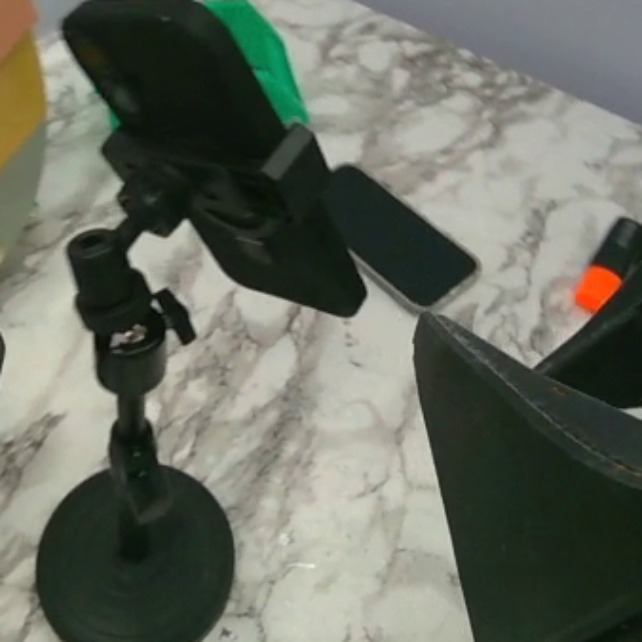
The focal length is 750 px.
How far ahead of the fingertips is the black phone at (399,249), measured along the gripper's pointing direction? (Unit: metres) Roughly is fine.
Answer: 0.28 metres or so.
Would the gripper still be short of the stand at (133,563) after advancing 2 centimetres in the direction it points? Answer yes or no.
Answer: yes
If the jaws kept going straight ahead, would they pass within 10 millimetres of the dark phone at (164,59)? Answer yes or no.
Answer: no
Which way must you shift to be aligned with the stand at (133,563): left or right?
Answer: Hmm, left.
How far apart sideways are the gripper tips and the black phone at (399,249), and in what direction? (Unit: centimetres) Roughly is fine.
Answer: It's 13 centimetres right.
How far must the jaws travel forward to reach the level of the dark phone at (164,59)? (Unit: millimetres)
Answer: Approximately 108 millimetres.
